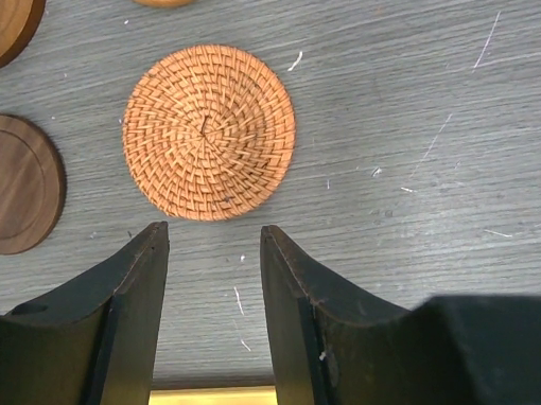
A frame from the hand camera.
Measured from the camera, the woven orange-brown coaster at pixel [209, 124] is 23.0 centimetres away.
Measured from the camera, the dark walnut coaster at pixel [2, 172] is 26.3 centimetres away.
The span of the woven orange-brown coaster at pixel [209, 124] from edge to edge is 9.8 centimetres.
